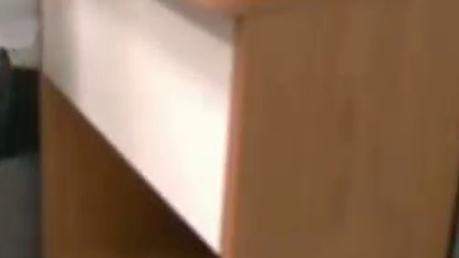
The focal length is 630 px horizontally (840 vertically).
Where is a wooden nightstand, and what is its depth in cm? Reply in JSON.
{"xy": [329, 165], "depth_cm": 54.3}
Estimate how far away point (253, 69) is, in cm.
46.8
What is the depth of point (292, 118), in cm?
49.9
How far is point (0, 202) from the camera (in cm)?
84.3
